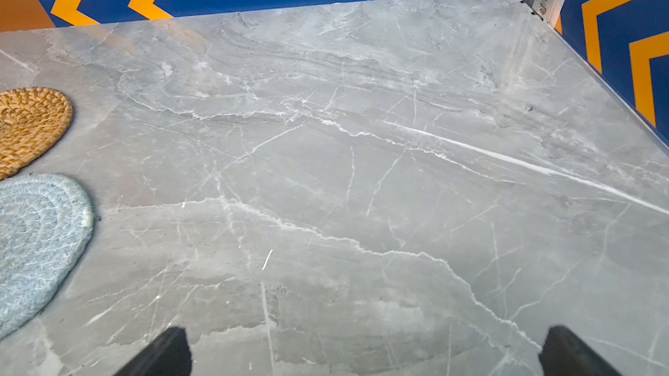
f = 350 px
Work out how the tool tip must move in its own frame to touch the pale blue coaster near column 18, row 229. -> left 209mm / down 49mm / forward 106mm
